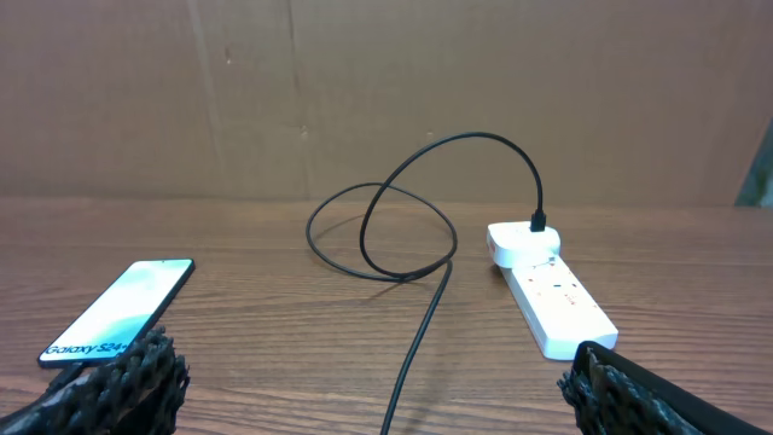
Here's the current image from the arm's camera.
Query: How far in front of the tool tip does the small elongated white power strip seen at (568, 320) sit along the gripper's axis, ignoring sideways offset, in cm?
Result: Approx. 19.7 cm.
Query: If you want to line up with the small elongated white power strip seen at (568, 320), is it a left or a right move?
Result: Right!
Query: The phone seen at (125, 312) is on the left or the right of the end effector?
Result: Left, that's it.
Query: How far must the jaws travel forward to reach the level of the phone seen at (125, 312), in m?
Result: About 0.236 m, forward only.
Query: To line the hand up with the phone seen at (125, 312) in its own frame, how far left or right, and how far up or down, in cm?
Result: Go 25.6 cm to the left and 17.5 cm down.
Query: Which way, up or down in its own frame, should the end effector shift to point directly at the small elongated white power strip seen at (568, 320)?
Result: Go down.
